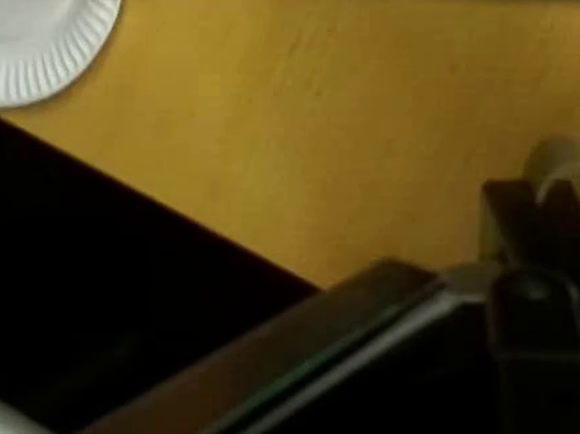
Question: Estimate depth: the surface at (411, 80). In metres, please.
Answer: 0.590 m.

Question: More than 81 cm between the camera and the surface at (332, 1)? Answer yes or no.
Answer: No.

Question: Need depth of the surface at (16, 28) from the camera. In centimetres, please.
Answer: 68.9 cm.

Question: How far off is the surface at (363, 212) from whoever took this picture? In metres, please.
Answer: 0.627 m.

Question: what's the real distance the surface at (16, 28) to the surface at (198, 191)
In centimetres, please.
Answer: 17.1 cm.

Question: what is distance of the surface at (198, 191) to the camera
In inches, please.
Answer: 26.5 in.

